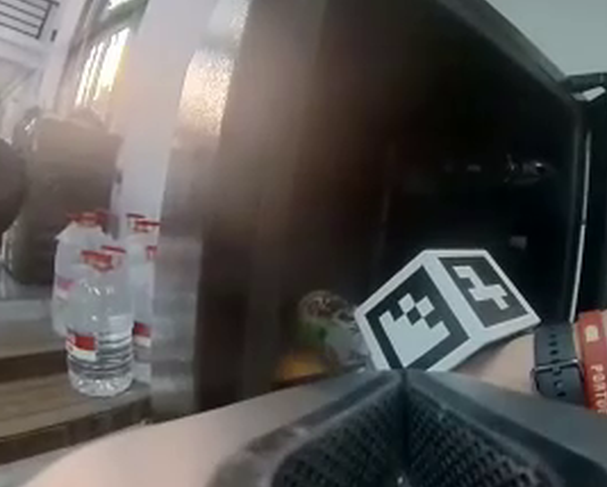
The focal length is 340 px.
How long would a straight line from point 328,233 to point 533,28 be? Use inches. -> That's roughly 60 in.
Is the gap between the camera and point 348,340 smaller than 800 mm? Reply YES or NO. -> YES.
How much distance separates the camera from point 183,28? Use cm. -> Approximately 243 cm.
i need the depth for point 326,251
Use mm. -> It's roughly 521 mm from the lens.
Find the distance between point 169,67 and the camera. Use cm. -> Depth: 248 cm.
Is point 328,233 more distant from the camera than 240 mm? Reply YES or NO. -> YES.
